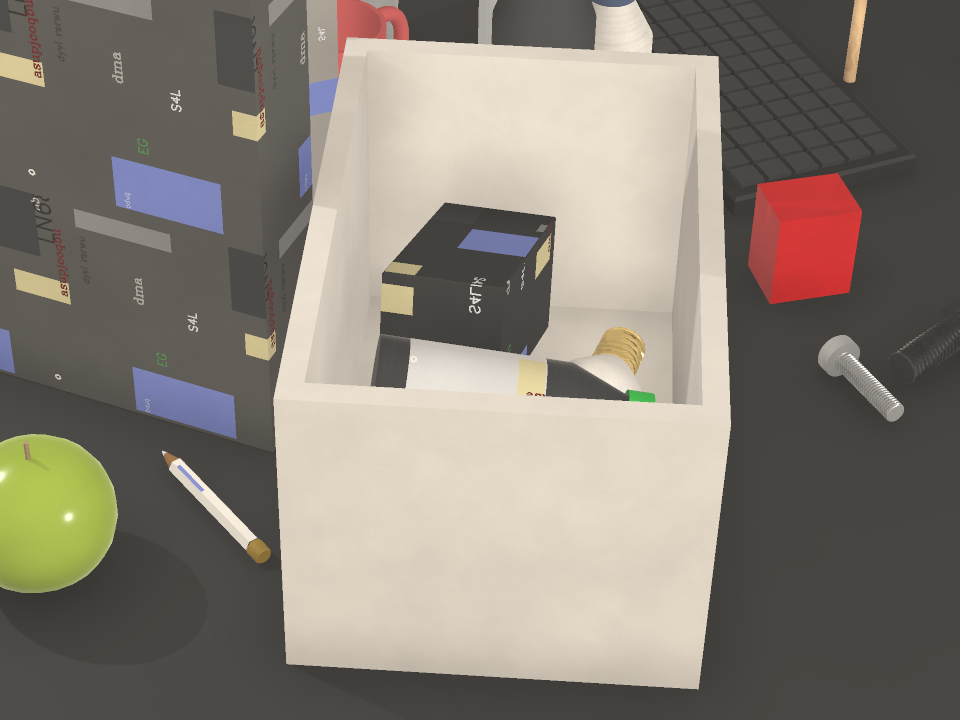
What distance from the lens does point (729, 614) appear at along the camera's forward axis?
1134mm

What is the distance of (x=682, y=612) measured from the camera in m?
1.062

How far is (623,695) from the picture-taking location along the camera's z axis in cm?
109.1

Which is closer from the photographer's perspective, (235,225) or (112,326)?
(235,225)

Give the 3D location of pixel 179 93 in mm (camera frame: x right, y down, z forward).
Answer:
(-144, -128, 1090)

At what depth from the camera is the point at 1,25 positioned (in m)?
1.108

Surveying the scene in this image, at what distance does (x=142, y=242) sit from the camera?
1160mm

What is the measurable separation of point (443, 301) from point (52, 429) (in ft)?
0.771

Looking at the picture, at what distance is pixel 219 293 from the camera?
1161 mm

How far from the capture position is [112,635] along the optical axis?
1114 millimetres

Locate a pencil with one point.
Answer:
(218, 509)

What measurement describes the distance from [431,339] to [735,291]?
0.246m

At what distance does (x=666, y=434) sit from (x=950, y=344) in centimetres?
33.5

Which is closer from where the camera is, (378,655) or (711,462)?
(711,462)

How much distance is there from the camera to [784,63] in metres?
1.504

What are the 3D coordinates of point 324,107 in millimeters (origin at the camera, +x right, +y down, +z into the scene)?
(-87, -141, 1271)

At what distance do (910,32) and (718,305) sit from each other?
1.907 ft

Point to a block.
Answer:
(804, 238)

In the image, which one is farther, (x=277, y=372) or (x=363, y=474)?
(x=277, y=372)
